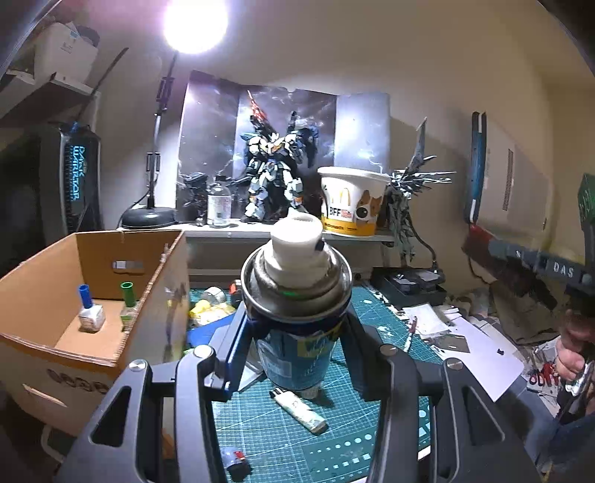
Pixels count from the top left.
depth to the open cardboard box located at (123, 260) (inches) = 14.2
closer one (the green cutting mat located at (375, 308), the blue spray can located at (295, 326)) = blue spray can
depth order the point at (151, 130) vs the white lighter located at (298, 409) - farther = point at (151, 130)
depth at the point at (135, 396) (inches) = 1.9
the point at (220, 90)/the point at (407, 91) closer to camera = point at (220, 90)
